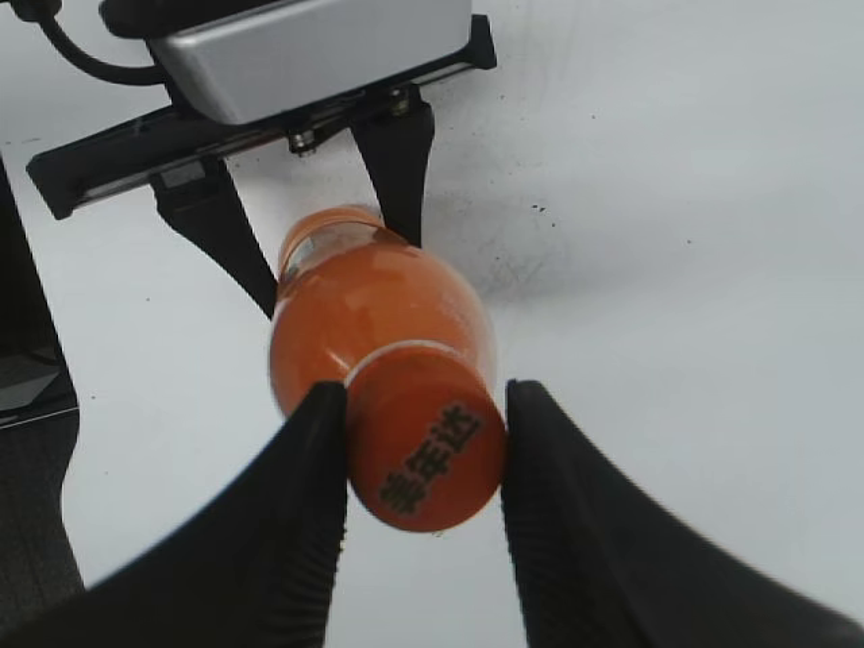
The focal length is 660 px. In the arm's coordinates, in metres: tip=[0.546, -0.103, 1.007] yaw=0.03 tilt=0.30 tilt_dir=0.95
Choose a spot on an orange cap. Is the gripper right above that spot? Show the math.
Orange cap: at (425, 452)
Where the gripper would land: (429, 438)
Gap right in the image ≈ -0.003 m
Gap up in the image ≈ 0.003 m
Image right, in the arm's axes = (cos(yaw), sin(yaw)) = (cos(0.03), sin(0.03)) = (1.000, 0.030)
Image up, in the arm's axes = (-sin(yaw), cos(yaw)) = (-0.030, 1.000)
Move = gap right · image right + gap up · image up = -0.003 · (1.000, 0.030) + 0.003 · (-0.030, 1.000) = (-0.003, 0.003) m
Target = tip + move = (0.546, -0.103) + (-0.003, 0.003) = (0.543, -0.100) m
Length of the move = √((-0.003)² + 0.003²) = 0.004 m
Lined up (within 0.02 m)? 0.004 < 0.02, so yes
